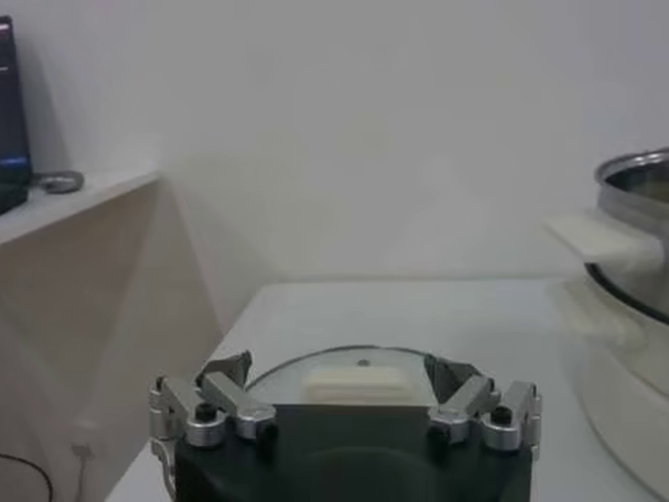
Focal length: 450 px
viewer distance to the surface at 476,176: 65.6 cm.
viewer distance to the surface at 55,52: 71.3 cm.
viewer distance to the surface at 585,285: 36.5 cm.
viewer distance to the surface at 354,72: 64.1 cm.
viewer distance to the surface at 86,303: 86.6 cm.
